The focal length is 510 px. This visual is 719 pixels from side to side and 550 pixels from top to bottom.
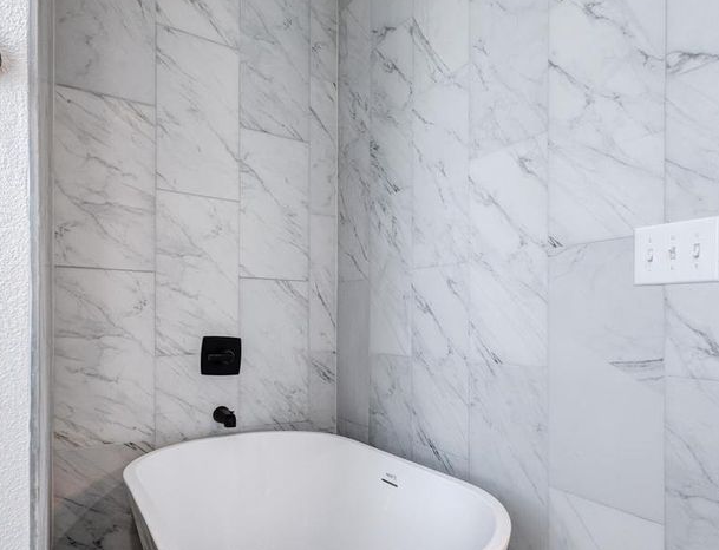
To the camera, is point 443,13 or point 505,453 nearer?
point 505,453

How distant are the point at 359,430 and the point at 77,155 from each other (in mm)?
1428

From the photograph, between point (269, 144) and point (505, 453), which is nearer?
point (505, 453)

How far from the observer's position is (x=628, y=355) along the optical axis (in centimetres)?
113

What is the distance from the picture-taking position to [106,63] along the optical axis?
5.84 ft

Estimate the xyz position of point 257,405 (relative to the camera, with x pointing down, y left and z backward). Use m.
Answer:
(0.52, 0.40, -2.00)

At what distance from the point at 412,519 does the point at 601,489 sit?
552 millimetres

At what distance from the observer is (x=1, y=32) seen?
739mm

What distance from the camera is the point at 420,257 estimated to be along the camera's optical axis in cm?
175

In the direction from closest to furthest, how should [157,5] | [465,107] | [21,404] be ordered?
[21,404]
[465,107]
[157,5]

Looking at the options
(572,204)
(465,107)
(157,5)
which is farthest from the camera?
(157,5)

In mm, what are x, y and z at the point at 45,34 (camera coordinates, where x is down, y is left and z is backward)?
(-498, 655, -1076)

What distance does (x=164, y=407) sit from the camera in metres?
1.80

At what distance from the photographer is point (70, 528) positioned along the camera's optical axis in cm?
160

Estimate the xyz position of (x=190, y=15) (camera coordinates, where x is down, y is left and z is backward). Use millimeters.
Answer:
(-968, 635, -1964)

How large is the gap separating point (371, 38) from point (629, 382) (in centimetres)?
160

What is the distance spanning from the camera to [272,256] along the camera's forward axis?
2078 millimetres

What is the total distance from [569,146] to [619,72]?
18 cm

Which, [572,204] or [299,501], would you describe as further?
[299,501]

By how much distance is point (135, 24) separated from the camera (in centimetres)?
185

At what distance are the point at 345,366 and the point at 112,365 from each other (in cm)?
90

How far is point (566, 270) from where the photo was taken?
4.16ft

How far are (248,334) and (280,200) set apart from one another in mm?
566
